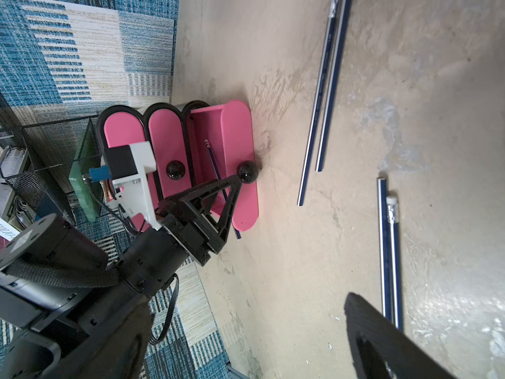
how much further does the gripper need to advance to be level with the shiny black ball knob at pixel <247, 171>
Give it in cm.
20.8 centimeters more.
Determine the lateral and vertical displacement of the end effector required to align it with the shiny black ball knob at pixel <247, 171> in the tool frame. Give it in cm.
Shift 0.1 centimeters left and 2.4 centimeters down.
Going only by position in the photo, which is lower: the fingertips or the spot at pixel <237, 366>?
The spot at pixel <237, 366> is lower in the photo.
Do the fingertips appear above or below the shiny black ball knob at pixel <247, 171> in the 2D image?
In the 2D image, the fingertips are below the shiny black ball knob at pixel <247, 171>.
